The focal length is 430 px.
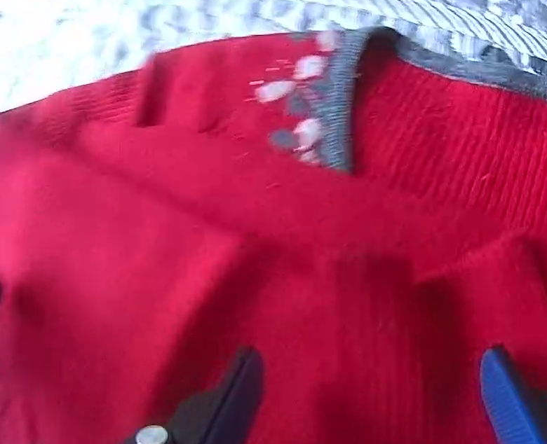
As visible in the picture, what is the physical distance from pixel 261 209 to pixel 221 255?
2.2 cm

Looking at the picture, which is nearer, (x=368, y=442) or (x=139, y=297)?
(x=368, y=442)

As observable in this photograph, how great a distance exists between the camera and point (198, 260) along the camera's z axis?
153mm

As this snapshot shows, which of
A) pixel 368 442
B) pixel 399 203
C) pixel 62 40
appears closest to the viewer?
pixel 368 442

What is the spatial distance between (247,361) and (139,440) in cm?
3.9

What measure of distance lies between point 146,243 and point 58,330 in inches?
2.33

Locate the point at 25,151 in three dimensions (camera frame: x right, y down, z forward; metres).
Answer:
(-0.145, -0.041, 0.218)

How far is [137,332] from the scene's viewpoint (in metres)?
0.15

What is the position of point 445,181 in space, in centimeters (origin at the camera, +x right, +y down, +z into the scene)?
(6.0, -1.5, 14.4)

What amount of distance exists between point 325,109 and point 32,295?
157 millimetres

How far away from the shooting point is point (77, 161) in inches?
7.81

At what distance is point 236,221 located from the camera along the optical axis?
15.8cm

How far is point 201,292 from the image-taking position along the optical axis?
14.7cm

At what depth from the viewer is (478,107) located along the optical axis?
0.482ft

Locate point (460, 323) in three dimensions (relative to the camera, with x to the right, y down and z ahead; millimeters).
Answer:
(56, 31, 120)

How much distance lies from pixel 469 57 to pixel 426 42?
0.02 m

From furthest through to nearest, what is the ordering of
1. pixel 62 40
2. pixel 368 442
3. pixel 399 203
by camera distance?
1. pixel 62 40
2. pixel 399 203
3. pixel 368 442

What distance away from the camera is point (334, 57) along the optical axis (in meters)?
0.17

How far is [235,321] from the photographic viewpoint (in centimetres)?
14.4

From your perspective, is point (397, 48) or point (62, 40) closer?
point (397, 48)

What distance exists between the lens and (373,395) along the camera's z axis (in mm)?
117

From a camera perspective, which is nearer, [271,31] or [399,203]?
[399,203]

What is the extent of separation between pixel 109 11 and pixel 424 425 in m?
0.30
